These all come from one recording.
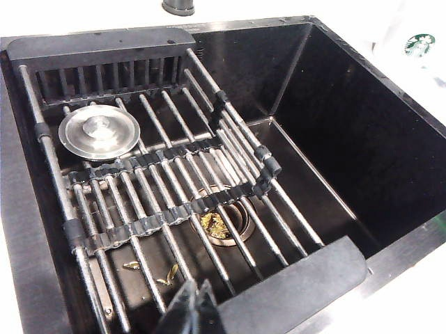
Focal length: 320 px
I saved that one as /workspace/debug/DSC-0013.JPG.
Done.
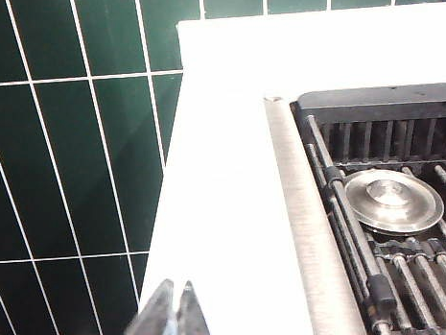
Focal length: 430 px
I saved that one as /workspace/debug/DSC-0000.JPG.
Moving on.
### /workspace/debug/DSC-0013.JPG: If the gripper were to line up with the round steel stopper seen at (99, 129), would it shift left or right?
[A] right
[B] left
B

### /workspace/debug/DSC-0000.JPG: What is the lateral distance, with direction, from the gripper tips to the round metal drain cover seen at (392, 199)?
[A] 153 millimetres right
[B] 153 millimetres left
A

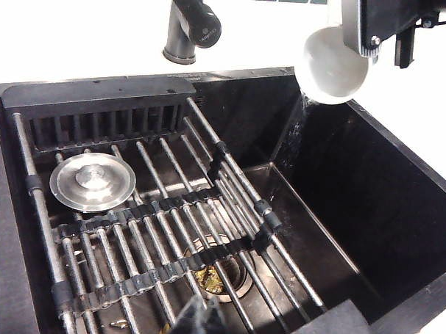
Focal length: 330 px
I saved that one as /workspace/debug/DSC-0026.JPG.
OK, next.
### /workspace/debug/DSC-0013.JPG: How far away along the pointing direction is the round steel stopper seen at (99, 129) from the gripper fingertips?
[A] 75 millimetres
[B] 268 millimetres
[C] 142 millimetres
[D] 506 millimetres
B

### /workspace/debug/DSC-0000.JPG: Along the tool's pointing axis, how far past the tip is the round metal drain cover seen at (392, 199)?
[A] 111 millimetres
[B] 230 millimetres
B

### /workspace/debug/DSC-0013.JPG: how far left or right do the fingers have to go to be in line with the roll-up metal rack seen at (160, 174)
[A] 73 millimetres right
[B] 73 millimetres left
B

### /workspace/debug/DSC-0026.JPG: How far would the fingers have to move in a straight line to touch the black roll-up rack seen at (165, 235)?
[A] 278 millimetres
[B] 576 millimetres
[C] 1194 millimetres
A

